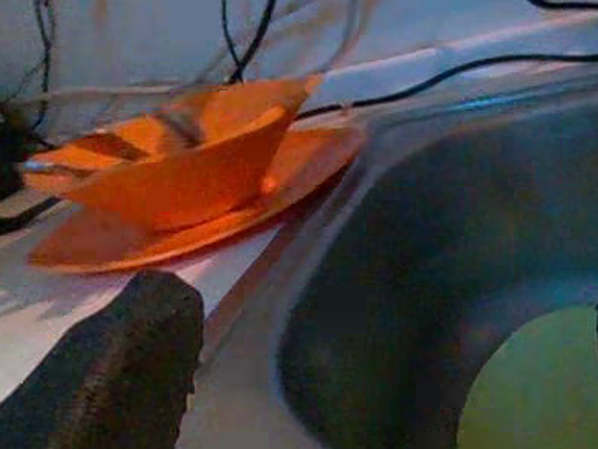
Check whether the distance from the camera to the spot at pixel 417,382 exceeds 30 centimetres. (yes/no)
yes
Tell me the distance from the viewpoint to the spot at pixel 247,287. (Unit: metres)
0.314 metres
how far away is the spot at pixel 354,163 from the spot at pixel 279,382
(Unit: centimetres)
23.6 centimetres
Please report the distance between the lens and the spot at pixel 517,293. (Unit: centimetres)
47.4 centimetres
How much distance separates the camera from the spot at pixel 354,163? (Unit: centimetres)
44.5 centimetres
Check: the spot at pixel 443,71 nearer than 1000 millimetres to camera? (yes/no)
yes
